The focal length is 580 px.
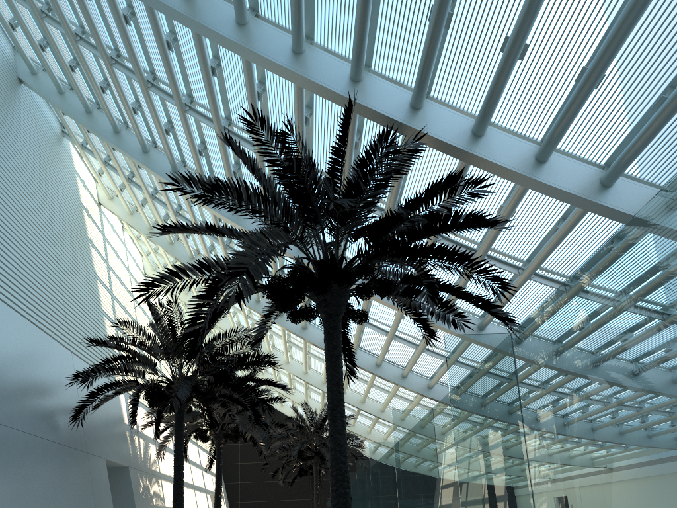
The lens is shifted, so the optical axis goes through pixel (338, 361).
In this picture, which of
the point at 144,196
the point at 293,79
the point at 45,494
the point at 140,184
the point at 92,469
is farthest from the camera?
the point at 144,196

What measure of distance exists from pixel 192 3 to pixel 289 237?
423 centimetres

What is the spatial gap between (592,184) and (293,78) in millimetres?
4522

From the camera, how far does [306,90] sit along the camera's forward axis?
9608 millimetres

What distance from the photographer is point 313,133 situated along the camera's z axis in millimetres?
10566

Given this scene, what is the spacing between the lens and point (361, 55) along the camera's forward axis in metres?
7.83

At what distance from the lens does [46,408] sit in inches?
461

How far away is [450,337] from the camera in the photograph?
4.26 metres

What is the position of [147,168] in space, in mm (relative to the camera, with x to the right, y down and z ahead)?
(-4871, -4909, 14671)

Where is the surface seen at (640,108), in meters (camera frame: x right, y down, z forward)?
(15.61, -13.05, 29.81)

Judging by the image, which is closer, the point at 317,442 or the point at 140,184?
the point at 140,184

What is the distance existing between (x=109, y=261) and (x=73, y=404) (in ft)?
28.2

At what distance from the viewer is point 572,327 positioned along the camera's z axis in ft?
10.9

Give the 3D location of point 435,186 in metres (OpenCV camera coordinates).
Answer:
(1.15, -2.07, 6.83)

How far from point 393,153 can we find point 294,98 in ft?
12.7

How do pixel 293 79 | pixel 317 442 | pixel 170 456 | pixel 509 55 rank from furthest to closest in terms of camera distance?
1. pixel 317 442
2. pixel 170 456
3. pixel 293 79
4. pixel 509 55

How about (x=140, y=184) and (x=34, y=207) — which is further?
(x=140, y=184)

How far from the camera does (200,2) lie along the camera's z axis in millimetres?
8541

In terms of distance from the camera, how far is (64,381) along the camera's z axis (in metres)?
13.1

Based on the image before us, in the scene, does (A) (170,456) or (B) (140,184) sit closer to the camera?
(B) (140,184)

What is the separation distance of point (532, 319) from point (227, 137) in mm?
5268

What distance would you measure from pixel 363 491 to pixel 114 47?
10629 millimetres

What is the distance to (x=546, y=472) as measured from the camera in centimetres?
373
